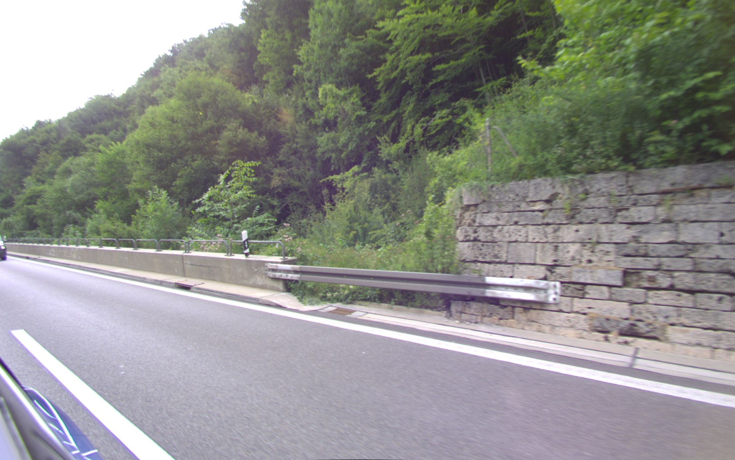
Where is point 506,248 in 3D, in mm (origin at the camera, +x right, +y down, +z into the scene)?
(2285, 304, 6037)

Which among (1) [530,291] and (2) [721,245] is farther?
(1) [530,291]

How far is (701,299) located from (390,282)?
4.20 m

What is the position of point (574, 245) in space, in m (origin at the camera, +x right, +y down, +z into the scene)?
(3.01, 0.23, 5.40)

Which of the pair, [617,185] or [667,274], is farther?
[617,185]

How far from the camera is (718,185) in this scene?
15.0ft

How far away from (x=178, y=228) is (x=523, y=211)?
23517 mm

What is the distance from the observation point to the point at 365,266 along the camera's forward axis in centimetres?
872

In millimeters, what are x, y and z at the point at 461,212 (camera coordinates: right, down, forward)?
(1881, -307, 7238)

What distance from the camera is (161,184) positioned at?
2674 centimetres

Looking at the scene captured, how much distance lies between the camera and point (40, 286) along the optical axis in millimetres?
11533

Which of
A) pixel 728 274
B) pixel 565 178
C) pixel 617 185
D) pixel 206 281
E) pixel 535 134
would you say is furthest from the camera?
pixel 206 281

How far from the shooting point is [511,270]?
5847 mm

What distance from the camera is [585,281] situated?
5.21m

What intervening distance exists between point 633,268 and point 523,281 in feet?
4.37

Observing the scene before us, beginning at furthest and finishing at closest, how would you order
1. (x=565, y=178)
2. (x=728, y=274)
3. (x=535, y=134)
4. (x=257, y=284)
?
(x=257, y=284) > (x=535, y=134) > (x=565, y=178) > (x=728, y=274)

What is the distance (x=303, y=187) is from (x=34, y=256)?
19658 millimetres

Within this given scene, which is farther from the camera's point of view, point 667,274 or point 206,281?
point 206,281

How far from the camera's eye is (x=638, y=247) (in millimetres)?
4909

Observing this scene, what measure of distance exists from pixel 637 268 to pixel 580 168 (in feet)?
5.83

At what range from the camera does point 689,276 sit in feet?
14.9

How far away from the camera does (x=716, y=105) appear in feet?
16.6

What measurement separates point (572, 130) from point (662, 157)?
128cm
